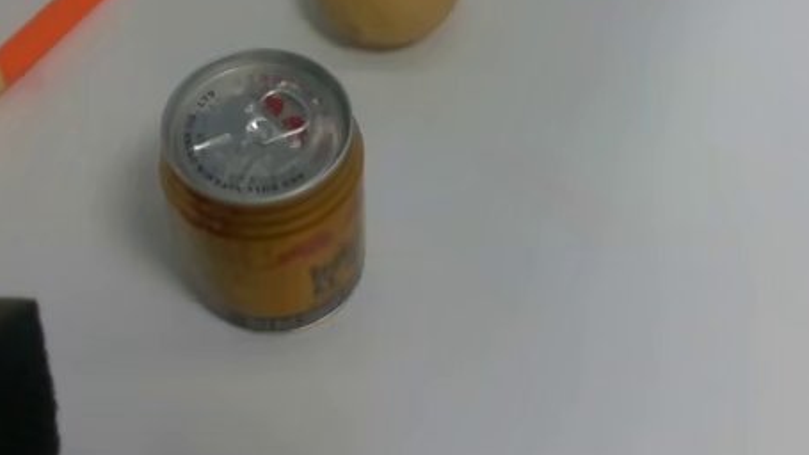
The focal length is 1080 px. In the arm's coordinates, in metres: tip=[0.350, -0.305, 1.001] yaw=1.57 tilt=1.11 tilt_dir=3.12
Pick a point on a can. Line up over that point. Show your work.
Can: pixel (264, 185)
Going straight down, the gripper lands: below the image
Gap right in the image ≈ -0.053 m
Gap up in the image ≈ 0.142 m
Image right, in the arm's axes = (cos(yaw), sin(yaw)) = (cos(1.57), sin(1.57)) = (0.001, 1.000)
Image up, in the arm's axes = (-sin(yaw), cos(yaw)) = (-1.000, 0.001)
Move = gap right · image right + gap up · image up = -0.053 · (0.001, 1.000) + 0.142 · (-1.000, 0.001) = (-0.142, -0.053) m
Goal = tip + move = (0.350, -0.305) + (-0.142, -0.053) = (0.208, -0.358) m
Length of the move = √((-0.142)² + (-0.053)²) = 0.152 m
Lined up already (within 0.02 m)? 0.152 ≥ 0.02, so no
